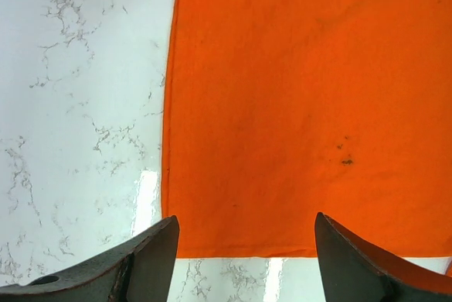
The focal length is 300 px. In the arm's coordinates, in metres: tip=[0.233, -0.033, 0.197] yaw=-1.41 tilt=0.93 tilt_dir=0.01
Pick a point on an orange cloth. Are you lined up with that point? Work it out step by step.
Orange cloth: at (344, 108)
Going straight down, the gripper lands at: (215, 209)
Gap right in the image ≈ 0.153 m
Gap up in the image ≈ 0.117 m
Image right, in the arm's axes = (cos(yaw), sin(yaw)) = (cos(-1.41), sin(-1.41)) = (0.160, -0.987)
Image up, in the arm's axes = (-sin(yaw), cos(yaw)) = (0.987, 0.160)
Move = gap right * image right + gap up * image up = 0.153 * (0.160, -0.987) + 0.117 * (0.987, 0.160) = (0.140, -0.132) m
New position = tip + move = (0.233, -0.033) + (0.140, -0.132) = (0.373, -0.165) m
Distance to move = sqrt(0.140^2 + (-0.132)^2) = 0.192 m
Lined up (within 0.02 m)? 0.192 >= 0.02, so no
